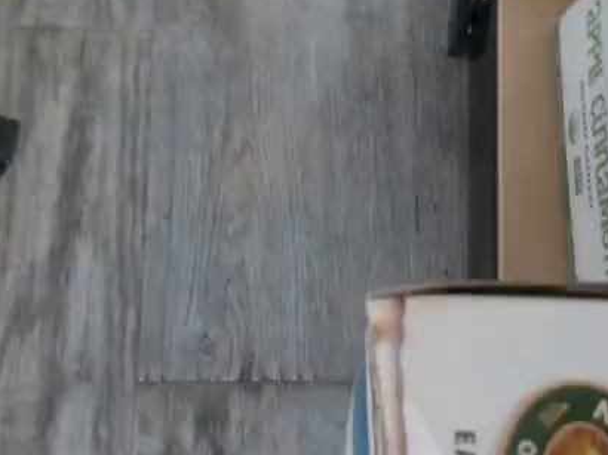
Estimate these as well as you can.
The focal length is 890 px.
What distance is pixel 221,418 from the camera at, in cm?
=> 43.0 centimeters.
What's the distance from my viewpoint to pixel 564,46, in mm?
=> 369 millimeters.
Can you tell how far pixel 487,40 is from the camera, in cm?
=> 41.5 centimeters.
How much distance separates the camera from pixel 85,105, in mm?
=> 462 millimeters.
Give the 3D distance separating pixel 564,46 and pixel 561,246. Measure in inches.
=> 3.3 inches.
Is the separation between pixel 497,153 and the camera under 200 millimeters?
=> No.
